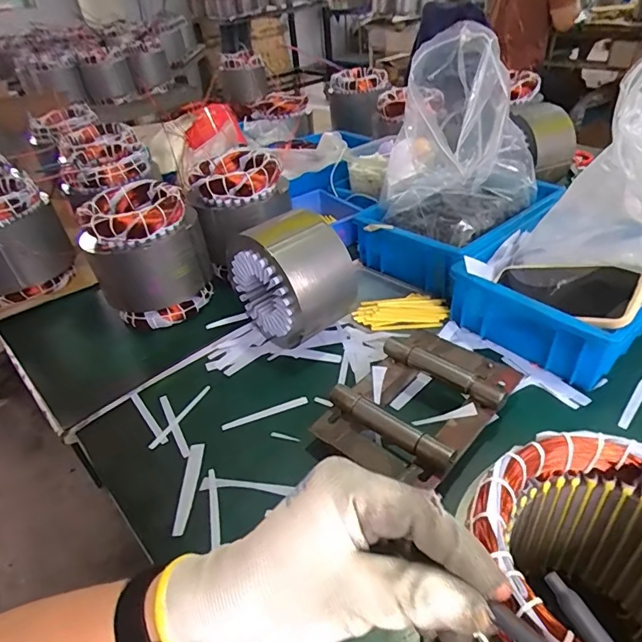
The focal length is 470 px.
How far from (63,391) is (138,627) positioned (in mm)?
421

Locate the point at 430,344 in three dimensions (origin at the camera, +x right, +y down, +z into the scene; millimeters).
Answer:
(130, 27, 555)

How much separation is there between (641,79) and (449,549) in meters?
0.495

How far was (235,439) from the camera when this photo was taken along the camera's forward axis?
1.642 feet

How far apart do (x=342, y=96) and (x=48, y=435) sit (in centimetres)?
137.6

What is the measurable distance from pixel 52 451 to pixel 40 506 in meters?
0.190

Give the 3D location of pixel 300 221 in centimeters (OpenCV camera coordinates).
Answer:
(-2.4, -11.8, 55.0)

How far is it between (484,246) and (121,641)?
553 mm

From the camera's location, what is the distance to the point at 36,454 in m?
1.508

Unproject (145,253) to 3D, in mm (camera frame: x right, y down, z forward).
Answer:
(-221, -85, 589)

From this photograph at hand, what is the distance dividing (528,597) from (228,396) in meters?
0.406

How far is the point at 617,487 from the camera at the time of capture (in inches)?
10.62

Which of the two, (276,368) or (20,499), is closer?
(276,368)

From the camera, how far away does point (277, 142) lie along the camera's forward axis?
1.040 meters

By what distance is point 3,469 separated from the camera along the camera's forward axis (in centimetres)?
149.1

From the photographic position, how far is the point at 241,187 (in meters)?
0.640

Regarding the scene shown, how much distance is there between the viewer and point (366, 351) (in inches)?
23.27

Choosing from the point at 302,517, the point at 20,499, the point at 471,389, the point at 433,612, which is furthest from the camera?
the point at 20,499

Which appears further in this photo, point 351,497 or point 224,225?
point 224,225

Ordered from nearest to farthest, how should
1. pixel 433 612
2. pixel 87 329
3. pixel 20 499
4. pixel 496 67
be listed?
pixel 433 612
pixel 496 67
pixel 87 329
pixel 20 499

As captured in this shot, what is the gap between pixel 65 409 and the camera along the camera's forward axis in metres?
0.555

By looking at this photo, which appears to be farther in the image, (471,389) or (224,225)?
(224,225)

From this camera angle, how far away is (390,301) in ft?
2.139
